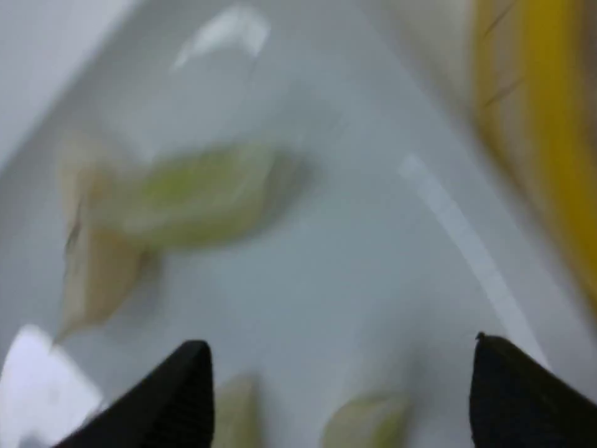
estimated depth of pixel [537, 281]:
7.7 in
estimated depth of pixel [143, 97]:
9.5 in
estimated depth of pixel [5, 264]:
10.3 in
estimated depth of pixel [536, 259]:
7.6 in
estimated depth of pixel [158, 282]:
9.2 in
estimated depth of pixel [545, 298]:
7.7 in
